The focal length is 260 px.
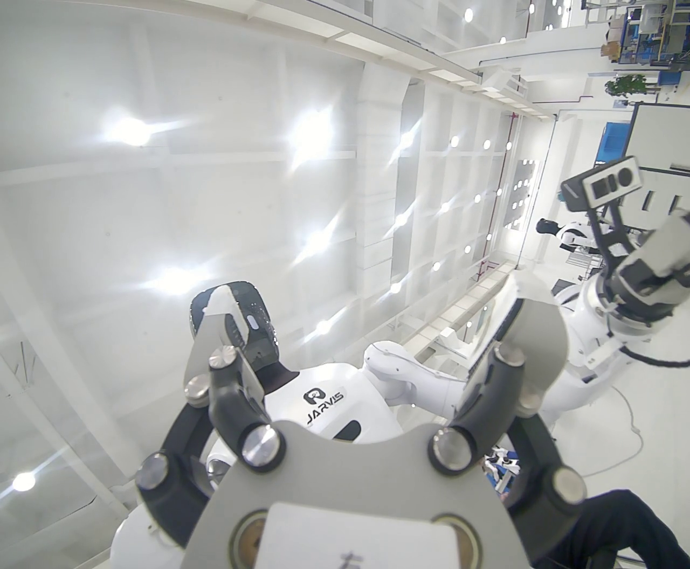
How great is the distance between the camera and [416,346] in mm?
5667

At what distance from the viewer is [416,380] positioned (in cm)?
58.1
